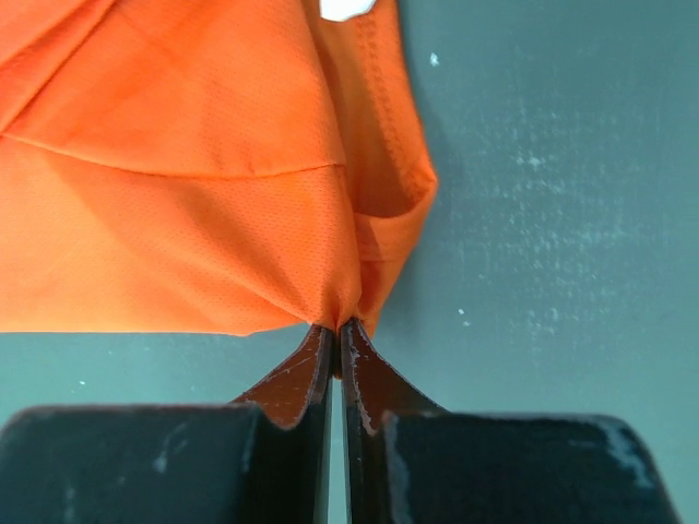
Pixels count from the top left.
Work out which of the point at <269, 352> and the point at <371, 372> is closer to the camera. Tell me briefly. Should be the point at <371, 372>.
Find the real distance, not the image one, between the point at <56, 120> and the point at <194, 284>. Tell me briefly. Around 2.8 in, point to point.
In terms of distance to the camera, which is greater: the point at <194, 284> or the point at <256, 499>? Tell me briefly. That's the point at <194, 284>.
depth of the point at <437, 70>
Tell me briefly. I'd say 5.1 in.
Q: distance between the point at <269, 352> and the point at <399, 155>? Tell me briefly. I get 3.7 in.
